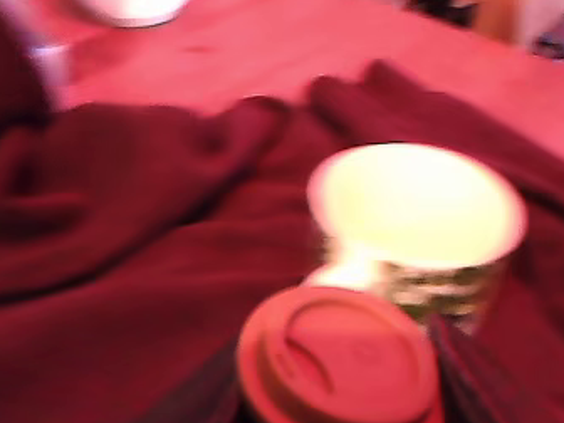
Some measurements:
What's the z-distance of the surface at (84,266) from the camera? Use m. 0.361
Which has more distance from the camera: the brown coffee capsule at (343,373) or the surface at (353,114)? surface at (353,114)
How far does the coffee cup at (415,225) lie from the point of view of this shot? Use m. 0.354
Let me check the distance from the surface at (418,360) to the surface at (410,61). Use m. 0.526
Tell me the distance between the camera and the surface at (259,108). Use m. 0.467
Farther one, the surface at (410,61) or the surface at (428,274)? surface at (410,61)
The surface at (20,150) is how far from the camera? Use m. 0.383
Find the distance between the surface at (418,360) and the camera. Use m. 0.103
